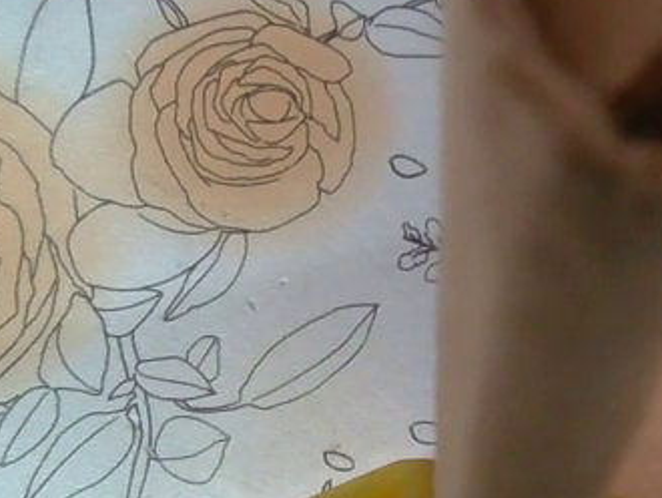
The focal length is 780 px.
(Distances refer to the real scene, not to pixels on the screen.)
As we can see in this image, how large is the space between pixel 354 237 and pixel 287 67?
0.074ft

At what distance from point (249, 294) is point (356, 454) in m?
0.03

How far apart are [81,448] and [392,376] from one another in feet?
0.13

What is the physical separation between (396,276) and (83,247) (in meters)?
0.04

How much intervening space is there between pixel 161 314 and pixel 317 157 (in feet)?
0.09

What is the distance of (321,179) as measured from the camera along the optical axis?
0.318 ft

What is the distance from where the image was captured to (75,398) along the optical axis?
0.331 feet

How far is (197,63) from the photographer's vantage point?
0.09m

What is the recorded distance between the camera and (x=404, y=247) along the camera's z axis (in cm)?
10.0

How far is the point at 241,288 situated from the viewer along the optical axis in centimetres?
9.9

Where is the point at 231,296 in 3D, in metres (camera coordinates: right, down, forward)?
(-0.012, 0.006, 0.100)

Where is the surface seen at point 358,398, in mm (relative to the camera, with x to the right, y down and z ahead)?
(4, 20, 105)

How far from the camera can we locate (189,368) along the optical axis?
10.1cm

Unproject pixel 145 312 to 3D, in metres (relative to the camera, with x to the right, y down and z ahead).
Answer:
(-0.022, 0.008, 0.099)

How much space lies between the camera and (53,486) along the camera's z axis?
0.339ft

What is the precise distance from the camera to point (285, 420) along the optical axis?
0.10m

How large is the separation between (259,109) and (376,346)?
0.111 ft

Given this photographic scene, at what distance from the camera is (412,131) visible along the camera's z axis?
0.316ft
